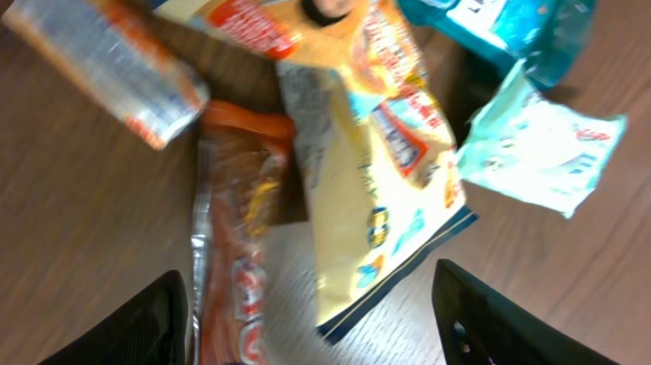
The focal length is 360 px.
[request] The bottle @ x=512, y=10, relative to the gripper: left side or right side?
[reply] Looks like right.
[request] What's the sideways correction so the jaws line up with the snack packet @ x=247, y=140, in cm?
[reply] 3.0 centimeters to the left, approximately.
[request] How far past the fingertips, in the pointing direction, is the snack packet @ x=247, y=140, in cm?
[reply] About 11.8 centimeters, forward only.
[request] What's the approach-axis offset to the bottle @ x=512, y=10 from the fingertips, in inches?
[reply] 6.0 inches from the fingertips.
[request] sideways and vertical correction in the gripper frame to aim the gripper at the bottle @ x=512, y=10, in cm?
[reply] Move the gripper 12.0 centimeters to the right and 6.6 centimeters up.
